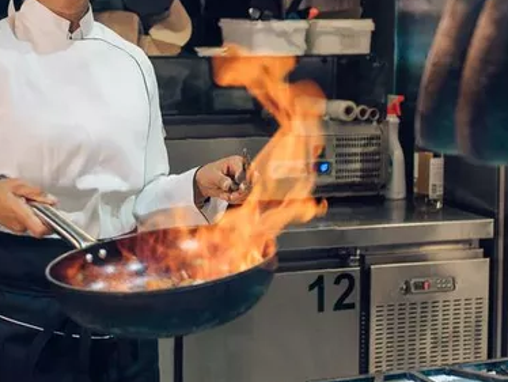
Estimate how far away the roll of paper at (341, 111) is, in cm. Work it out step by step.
Edges: (325, 108), (357, 112)
True size ~ 12.2 cm
Apparent size = sqrt((357 - 325)**2 + (112 - 108)**2) = 32 px
Focal length ~ 1170 px
Depth = focal length * true size / apparent size = 1170 * 12.2 / 32 = 446.1 cm
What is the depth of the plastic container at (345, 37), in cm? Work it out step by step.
Edges: (306, 34), (372, 34)
True size ~ 25.9 cm
Apparent size = 372 - 306 = 66 px
Depth = focal length * true size / apparent size = 1170 * 25.9 / 66 = 459.1 cm
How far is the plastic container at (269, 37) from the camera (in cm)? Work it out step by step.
Edges: (221, 34), (306, 38)
True size ~ 32.8 cm
Apparent size = sqrt((306 - 221)**2 + (38 - 34)**2) = 85 px
Depth = focal length * true size / apparent size = 1170 * 32.8 / 85 = 451.5 cm
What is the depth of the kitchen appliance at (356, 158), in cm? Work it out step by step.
Edges: (352, 122), (352, 196)
True size ~ 27.3 cm
Apparent size = 196 - 122 = 74 px
Depth = focal length * true size / apparent size = 1170 * 27.3 / 74 = 431.6 cm
